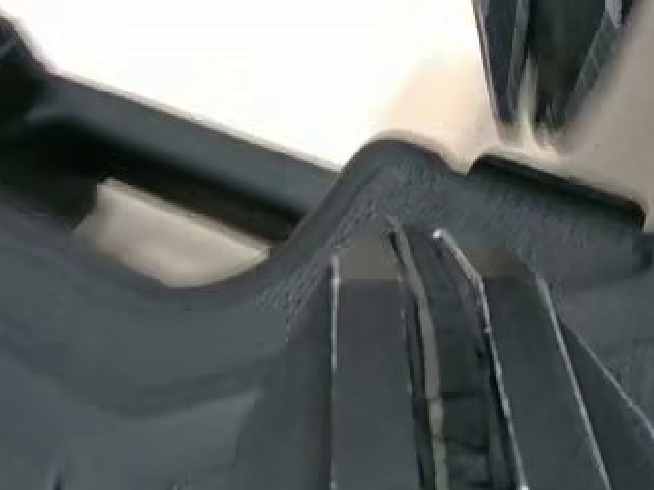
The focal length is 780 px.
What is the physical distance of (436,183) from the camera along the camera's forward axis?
0.130 m

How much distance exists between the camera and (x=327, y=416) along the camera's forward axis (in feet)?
0.199

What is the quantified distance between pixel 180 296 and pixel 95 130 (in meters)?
0.066

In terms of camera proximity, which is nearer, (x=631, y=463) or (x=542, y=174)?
(x=631, y=463)

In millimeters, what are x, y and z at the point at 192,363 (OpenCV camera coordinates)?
(-22, 19, 129)

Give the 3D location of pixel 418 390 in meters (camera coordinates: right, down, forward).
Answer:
(0.007, 0.012, 0.062)

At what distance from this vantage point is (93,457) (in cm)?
12.4

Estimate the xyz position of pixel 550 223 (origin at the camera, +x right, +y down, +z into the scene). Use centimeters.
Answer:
(3.5, -0.4, 12.0)

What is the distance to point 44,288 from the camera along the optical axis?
14.6cm

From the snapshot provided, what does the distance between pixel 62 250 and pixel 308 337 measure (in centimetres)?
9.7

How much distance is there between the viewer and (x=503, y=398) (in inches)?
2.40

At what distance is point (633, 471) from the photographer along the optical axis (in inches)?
2.27

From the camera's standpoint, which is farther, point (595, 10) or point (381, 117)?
point (381, 117)

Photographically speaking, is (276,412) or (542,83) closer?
(276,412)

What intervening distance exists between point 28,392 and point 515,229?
0.285 feet

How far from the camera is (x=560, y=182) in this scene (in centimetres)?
12.8

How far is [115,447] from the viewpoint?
12.4cm

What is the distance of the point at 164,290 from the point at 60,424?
1.12 inches

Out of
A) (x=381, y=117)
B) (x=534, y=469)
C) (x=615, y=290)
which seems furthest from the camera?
(x=381, y=117)

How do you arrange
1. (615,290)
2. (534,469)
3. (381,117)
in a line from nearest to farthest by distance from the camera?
(534,469) < (615,290) < (381,117)

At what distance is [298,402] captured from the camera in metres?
0.063

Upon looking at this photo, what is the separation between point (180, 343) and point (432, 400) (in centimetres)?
7.8

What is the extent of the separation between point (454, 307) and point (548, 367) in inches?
0.42
